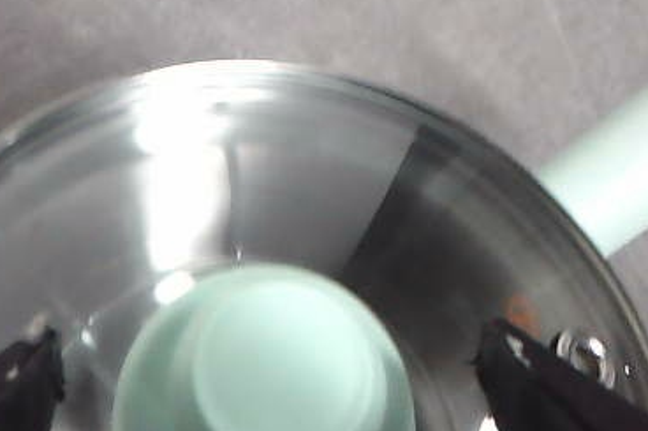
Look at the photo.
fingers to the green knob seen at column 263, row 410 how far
1.4 centimetres
